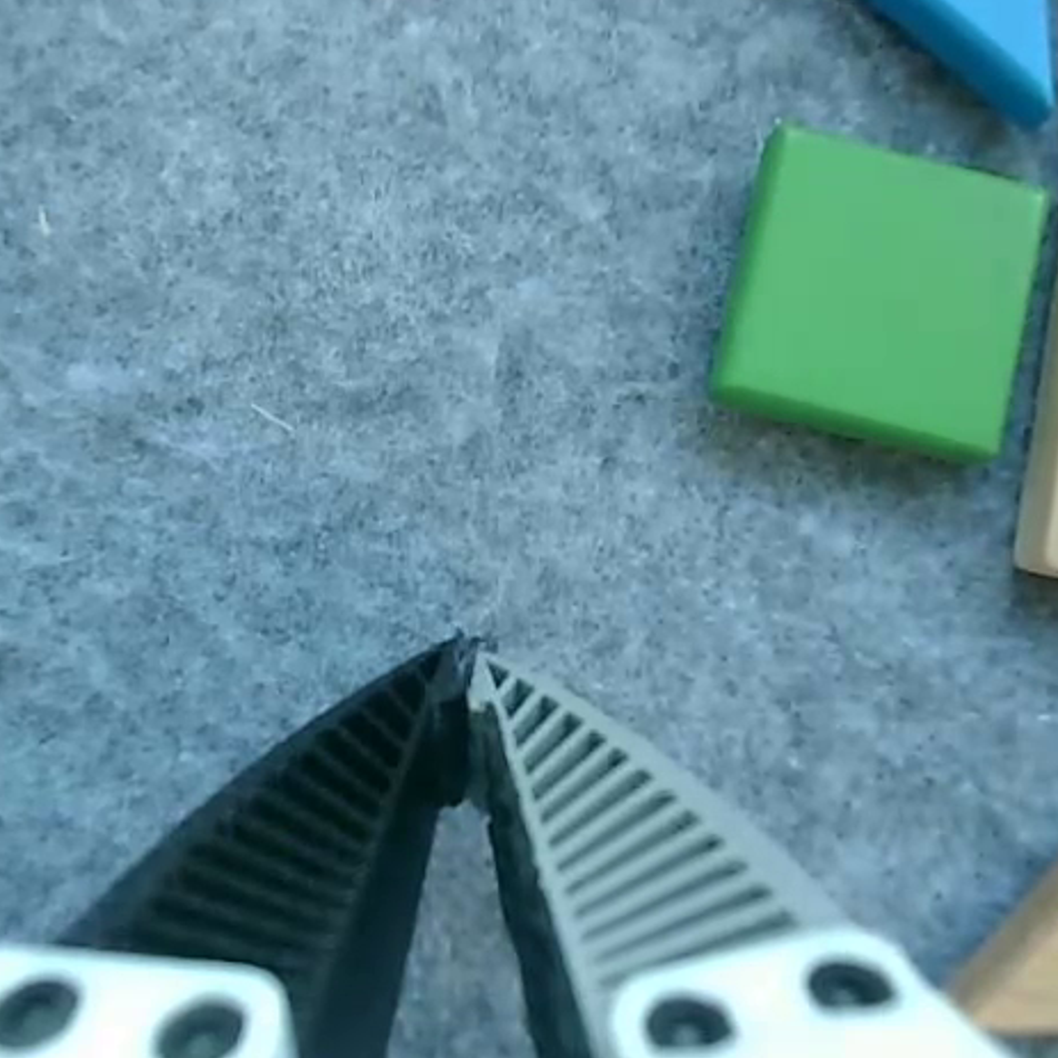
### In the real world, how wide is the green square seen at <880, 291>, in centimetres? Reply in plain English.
It's about 3.6 centimetres across.

